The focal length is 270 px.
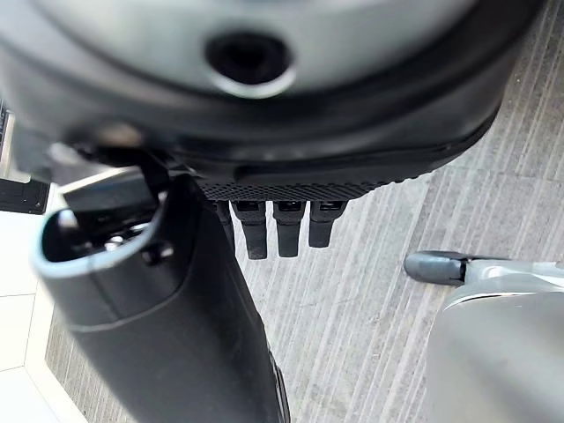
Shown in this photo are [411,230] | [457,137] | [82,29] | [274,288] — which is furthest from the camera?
[274,288]

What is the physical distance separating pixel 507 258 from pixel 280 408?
606 millimetres

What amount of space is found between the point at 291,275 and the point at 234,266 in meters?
0.675

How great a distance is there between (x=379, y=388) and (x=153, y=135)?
0.743 metres

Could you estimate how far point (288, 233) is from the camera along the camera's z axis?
0.173m

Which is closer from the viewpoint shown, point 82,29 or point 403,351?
point 82,29

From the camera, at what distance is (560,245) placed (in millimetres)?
483

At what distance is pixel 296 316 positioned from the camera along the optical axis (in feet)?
2.375

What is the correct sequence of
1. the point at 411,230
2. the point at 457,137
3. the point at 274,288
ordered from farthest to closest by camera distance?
the point at 274,288
the point at 411,230
the point at 457,137

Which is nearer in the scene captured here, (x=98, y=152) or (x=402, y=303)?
(x=98, y=152)

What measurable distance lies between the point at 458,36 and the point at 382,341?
2.234ft

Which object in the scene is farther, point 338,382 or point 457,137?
point 338,382

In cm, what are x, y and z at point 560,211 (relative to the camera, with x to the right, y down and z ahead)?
(51.4, -1.6, 48.2)

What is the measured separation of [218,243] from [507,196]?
2.117 feet

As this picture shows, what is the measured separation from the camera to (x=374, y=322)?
621 mm

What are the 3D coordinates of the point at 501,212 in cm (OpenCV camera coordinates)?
(43.3, -1.6, 52.1)

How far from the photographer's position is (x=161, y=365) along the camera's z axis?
0.180 feet

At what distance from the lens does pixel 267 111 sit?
1.96 inches

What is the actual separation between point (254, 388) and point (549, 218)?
0.659 m

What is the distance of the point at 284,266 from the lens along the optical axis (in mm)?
741

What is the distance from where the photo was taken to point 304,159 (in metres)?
0.066

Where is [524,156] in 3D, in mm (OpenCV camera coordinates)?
(466, -123, 506)

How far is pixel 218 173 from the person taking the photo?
0.071m
